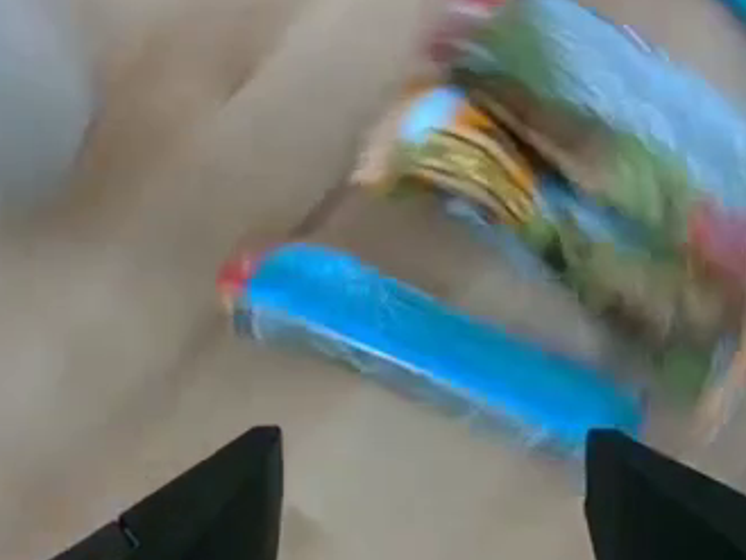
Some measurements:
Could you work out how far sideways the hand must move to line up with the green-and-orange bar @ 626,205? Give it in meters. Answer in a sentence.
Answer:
The side-to-side move that centers the gripper on the green-and-orange bar @ 626,205 is 0.059 meters to the right.
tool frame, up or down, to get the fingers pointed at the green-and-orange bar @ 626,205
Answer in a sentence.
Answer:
In the gripper's frame, the vertical direction toward the green-and-orange bar @ 626,205 is up.
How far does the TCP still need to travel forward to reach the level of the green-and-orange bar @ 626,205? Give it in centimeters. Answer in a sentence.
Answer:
The green-and-orange bar @ 626,205 lies ahead of the gripper tips, along the gripper axis, by 10.0 centimeters.
